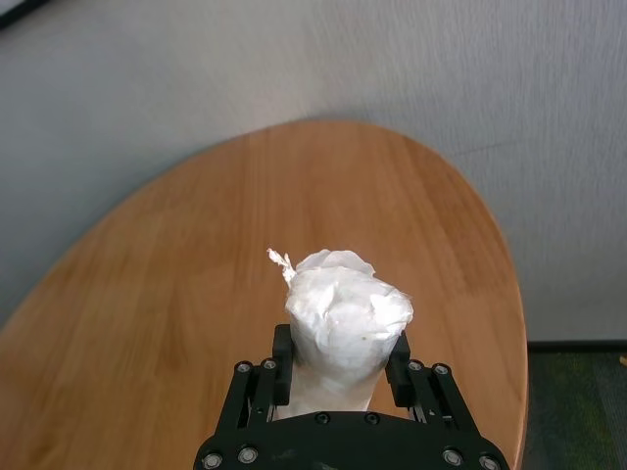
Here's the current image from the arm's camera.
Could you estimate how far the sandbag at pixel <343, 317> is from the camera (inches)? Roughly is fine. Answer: Depth: 5 in.
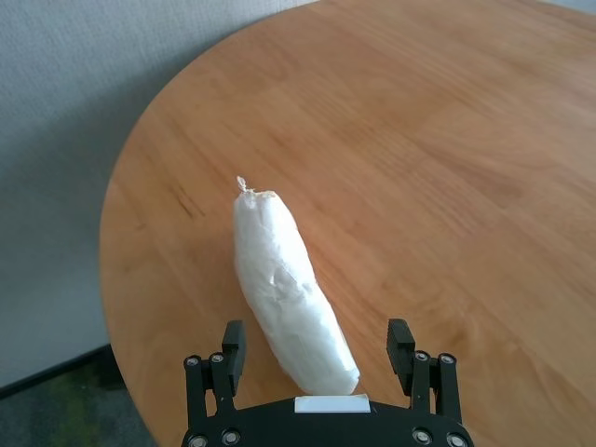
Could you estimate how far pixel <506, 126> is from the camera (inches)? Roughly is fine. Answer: Depth: 13 in.
